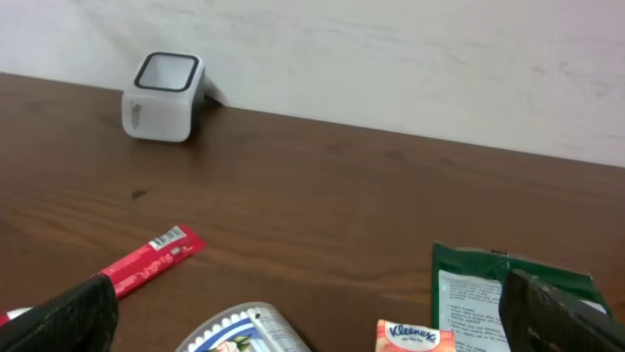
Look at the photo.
Input: Which one is deeper in the image, pixel x=260, y=318 or pixel x=284, y=185?
(A) pixel x=260, y=318
(B) pixel x=284, y=185
Output: B
Input: Which one is deeper in the image, pixel x=555, y=306 or pixel x=434, y=304?
(A) pixel x=434, y=304
(B) pixel x=555, y=306
Output: A
Input: Which one is deeper in the image, pixel x=430, y=270 or pixel x=179, y=301?
(A) pixel x=430, y=270
(B) pixel x=179, y=301
Output: A
Input: Guess how far pixel x=212, y=45 is from the lens.
(A) 577 mm
(B) 300 mm
Output: A
